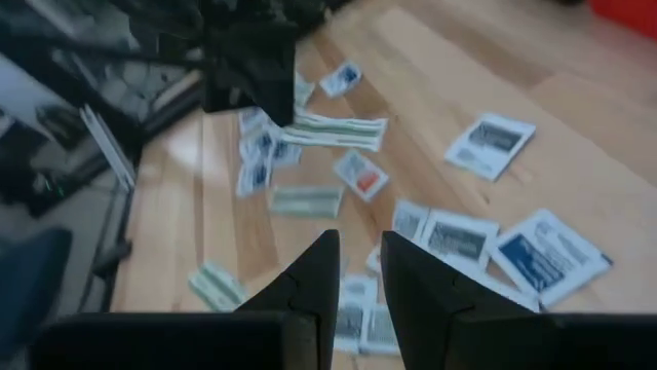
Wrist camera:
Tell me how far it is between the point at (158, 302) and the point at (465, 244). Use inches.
12.5 inches.

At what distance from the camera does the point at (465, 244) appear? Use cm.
23.6 centimetres.

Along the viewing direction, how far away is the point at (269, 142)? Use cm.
43.1 centimetres.

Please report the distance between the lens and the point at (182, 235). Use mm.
408 millimetres.

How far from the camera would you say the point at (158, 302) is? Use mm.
359 millimetres.

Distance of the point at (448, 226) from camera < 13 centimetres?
No.

